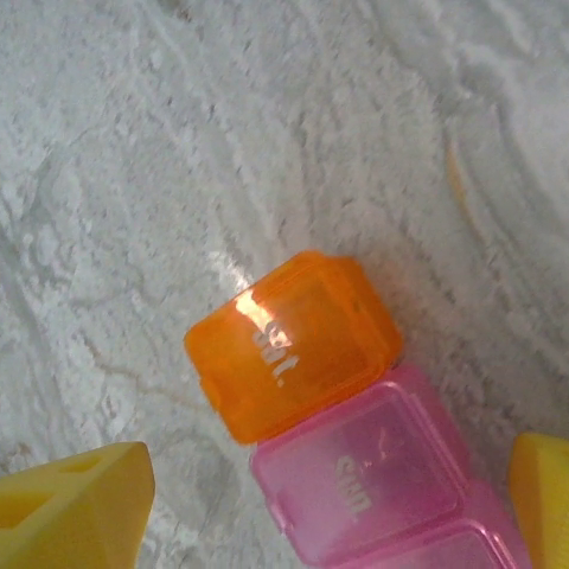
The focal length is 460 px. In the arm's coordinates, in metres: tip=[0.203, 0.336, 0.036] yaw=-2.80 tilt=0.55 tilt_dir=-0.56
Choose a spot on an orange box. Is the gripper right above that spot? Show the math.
Orange box: pixel (308, 337)
Spot straight below the gripper: (330, 460)
Gap right in the picture ~ -0.003 m
Gap up in the picture ~ 0.025 m
Picture right, in the arm's axes = (cos(yaw), sin(yaw)) = (cos(-2.80), sin(-2.80)) = (-0.942, -0.335)
Picture up, in the arm's axes = (-sin(yaw), cos(yaw)) = (0.335, -0.942)
Move = gap right * picture right + gap up * picture up = -0.003 * (-0.942, -0.335) + 0.025 * (0.335, -0.942) = (0.011, -0.023) m
Goal = tip + move = (0.203, 0.336) + (0.011, -0.023) = (0.214, 0.313) m
Distance to move = sqrt(0.011**2 + (-0.023)**2) = 0.025 m
Lined up (within 0.02 m)? 0.025 >= 0.02, so no
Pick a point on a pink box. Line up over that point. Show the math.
Pink box: pixel (366, 486)
Spot straight below the gripper: (330, 460)
Gap right in the picture ~ 0.007 m
Gap up in the picture ~ -0.004 m
Picture right, in the arm's axes = (cos(yaw), sin(yaw)) = (cos(-2.80), sin(-2.80)) = (-0.942, -0.335)
Picture up, in the arm's axes = (-sin(yaw), cos(yaw)) = (0.335, -0.942)
Move = gap right * picture right + gap up * picture up = 0.007 * (-0.942, -0.335) + (-0.004) * (0.335, -0.942) = (-0.008, 0.001) m
Goal = tip + move = (0.203, 0.336) + (-0.008, 0.001) = (0.195, 0.337) m
Distance to move = sqrt((-0.008)**2 + 0.001**2) = 0.008 m
Lined up before moving (within 0.02 m)? 0.008 < 0.02, so yes
